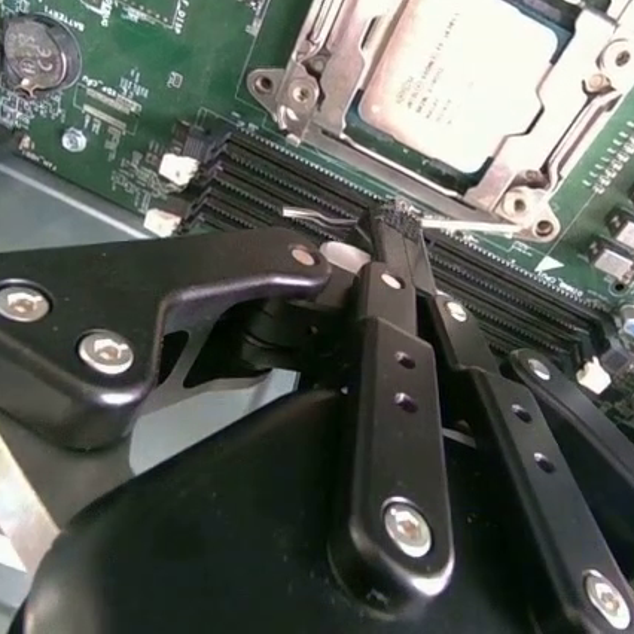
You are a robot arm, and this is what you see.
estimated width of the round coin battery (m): 0.025
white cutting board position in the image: not in the image
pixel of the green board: (136,8)
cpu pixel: (462,64)
